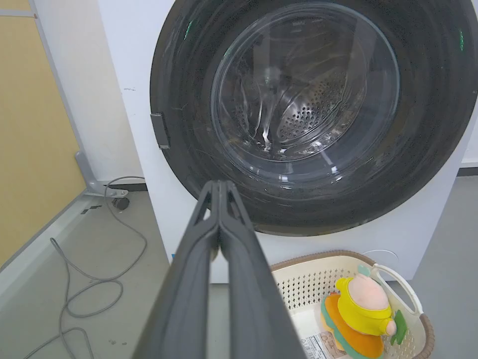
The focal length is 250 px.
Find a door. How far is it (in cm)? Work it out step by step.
Position in the image: (436, 120)
Edges: (151, 118), (470, 118)
Apparent span = 470 - 151 = 319 px
Actual span ≈ 48.6 cm
Depth = focal length × actual span / apparent span = 250 × 48.6 / 319 = 38.1 cm
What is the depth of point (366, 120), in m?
0.44
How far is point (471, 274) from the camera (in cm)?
60.4
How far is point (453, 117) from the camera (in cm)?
35.0
